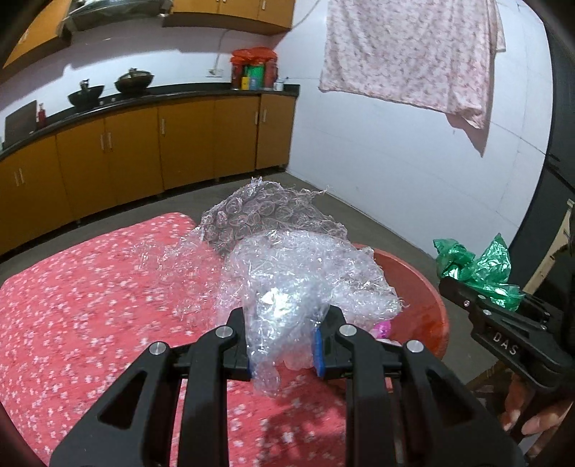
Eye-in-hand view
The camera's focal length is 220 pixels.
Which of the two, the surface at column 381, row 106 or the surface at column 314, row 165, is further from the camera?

surface at column 314, row 165

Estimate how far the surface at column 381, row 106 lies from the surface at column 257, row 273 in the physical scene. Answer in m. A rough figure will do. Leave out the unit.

1.46

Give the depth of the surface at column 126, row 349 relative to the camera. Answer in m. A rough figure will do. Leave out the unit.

0.18

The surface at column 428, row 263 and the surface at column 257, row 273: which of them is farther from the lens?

surface at column 428, row 263

